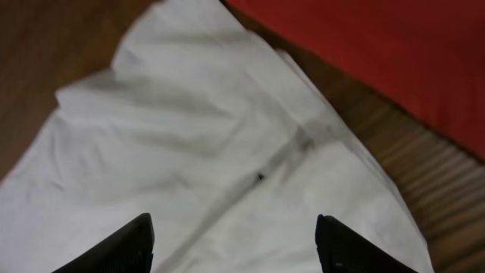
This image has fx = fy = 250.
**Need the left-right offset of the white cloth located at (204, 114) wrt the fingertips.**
Left by 3.1 centimetres

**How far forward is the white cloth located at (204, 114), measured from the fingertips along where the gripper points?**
Approx. 12.8 centimetres

